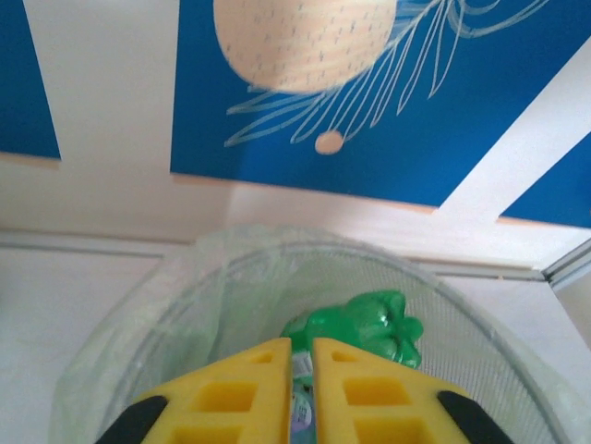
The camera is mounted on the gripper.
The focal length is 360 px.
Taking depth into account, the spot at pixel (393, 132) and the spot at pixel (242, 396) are 43.3 centimeters apart.
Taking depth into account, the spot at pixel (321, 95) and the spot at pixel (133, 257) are 34.7 centimeters apart.
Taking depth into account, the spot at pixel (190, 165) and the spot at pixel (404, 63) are 27.7 centimeters apart.
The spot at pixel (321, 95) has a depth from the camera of 40.5 centimeters.
